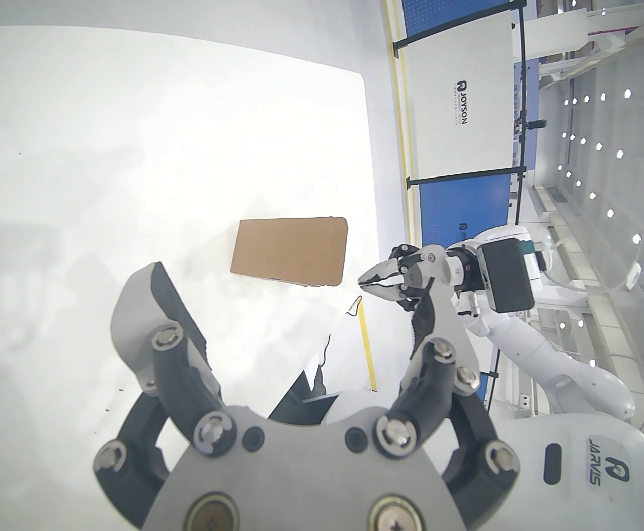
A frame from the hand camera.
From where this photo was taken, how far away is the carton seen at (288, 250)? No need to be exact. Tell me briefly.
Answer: About 299 millimetres from the camera.
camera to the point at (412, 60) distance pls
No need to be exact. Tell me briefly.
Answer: I'd say 2408 millimetres.
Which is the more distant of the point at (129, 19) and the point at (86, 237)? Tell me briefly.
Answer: Farther: the point at (129, 19)
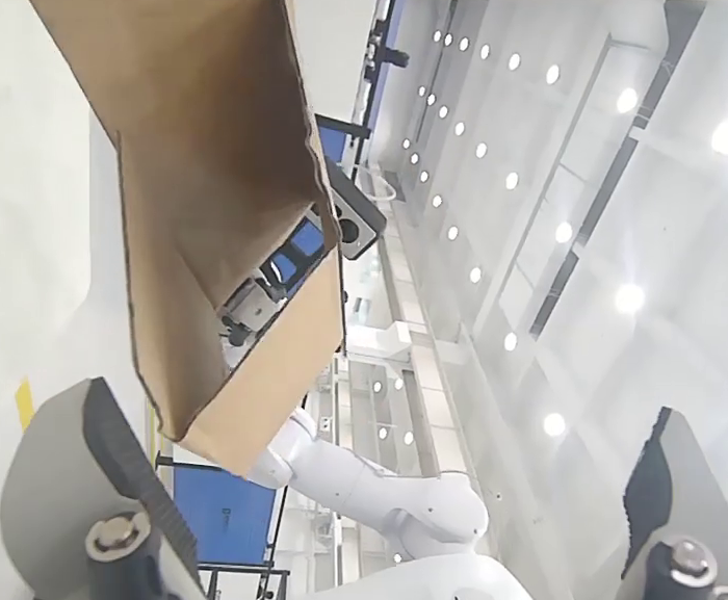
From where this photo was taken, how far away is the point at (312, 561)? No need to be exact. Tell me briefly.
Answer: About 5032 millimetres from the camera.
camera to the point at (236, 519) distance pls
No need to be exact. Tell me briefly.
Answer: I'd say 3755 millimetres.
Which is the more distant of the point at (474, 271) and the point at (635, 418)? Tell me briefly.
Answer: Farther: the point at (474, 271)
